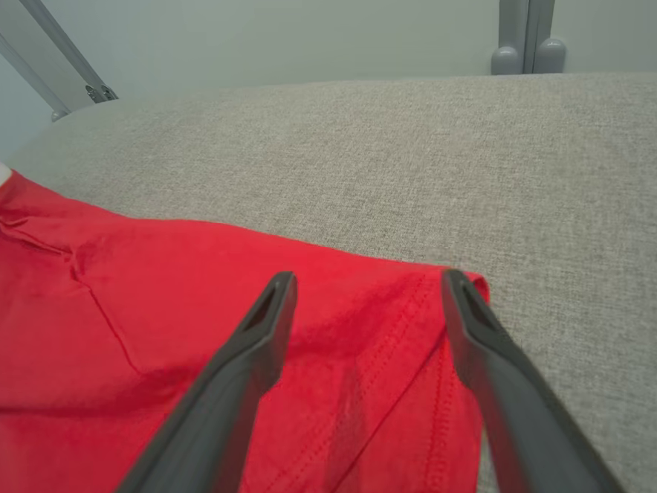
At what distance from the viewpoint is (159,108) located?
1.201 ft

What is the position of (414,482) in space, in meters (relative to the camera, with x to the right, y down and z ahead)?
(0.026, 0.073, 0.110)

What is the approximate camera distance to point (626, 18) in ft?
1.32

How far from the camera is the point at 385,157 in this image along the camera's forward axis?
0.21 m

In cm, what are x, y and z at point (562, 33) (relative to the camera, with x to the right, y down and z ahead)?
(30.2, -27.7, 44.7)

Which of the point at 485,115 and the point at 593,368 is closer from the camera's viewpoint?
the point at 593,368

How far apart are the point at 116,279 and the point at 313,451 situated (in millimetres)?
138

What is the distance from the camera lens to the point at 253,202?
222mm

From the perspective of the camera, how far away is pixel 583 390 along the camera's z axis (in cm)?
11.1

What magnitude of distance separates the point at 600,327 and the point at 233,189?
204mm

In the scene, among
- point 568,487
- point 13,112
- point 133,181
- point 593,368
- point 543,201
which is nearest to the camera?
point 568,487

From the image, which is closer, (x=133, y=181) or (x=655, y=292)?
(x=655, y=292)

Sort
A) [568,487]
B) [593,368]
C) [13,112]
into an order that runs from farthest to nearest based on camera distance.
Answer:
[13,112] → [593,368] → [568,487]

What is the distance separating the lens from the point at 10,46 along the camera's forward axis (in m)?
0.75

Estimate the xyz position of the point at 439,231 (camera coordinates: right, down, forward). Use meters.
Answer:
(0.052, -0.007, 0.167)

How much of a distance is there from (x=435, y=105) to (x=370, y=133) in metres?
0.05

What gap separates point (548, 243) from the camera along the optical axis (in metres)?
0.15

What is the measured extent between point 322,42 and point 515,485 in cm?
65.8

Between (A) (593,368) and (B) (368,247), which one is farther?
(B) (368,247)

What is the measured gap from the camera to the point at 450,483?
0.349ft

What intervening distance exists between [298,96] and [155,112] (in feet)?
0.51

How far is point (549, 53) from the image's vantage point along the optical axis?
463mm

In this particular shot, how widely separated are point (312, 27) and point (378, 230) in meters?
0.54
